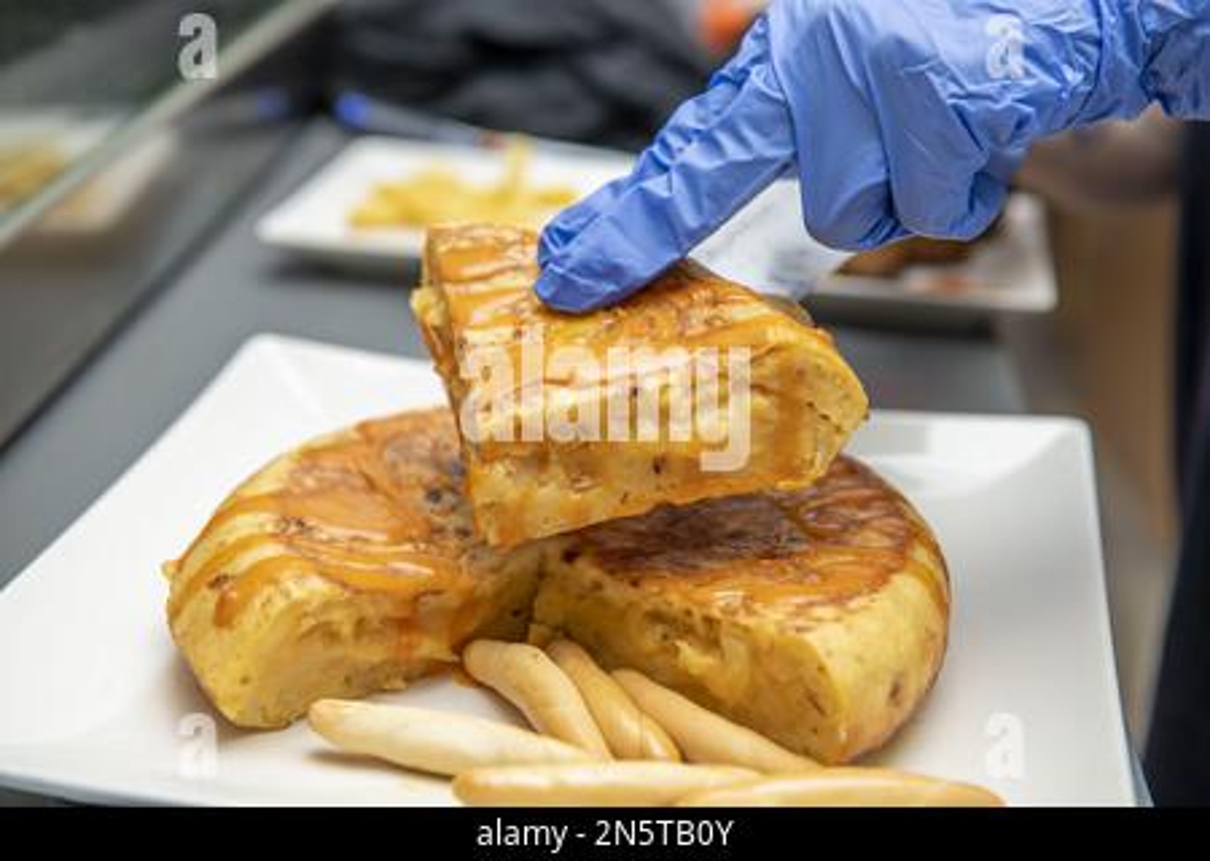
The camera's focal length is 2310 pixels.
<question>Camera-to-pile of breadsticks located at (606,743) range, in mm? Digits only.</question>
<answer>551</answer>
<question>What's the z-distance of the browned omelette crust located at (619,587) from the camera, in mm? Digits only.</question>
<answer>582</answer>
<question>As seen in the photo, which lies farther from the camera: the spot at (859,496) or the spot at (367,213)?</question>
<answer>spot at (367,213)</answer>
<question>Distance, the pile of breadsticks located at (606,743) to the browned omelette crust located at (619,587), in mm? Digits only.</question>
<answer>47</answer>
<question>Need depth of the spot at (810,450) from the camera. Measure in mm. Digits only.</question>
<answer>581</answer>
